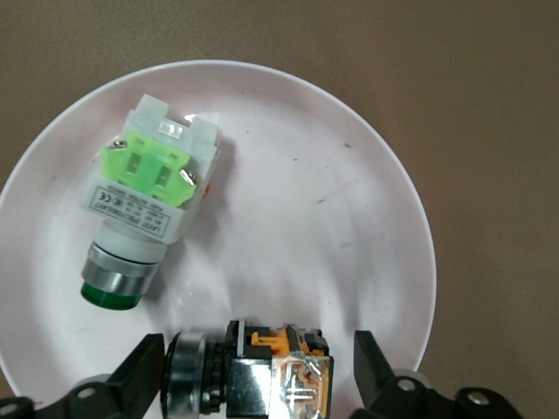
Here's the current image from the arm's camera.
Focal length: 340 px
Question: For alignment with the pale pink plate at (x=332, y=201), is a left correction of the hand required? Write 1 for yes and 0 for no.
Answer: 0

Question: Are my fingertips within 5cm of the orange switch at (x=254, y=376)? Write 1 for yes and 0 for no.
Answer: 1

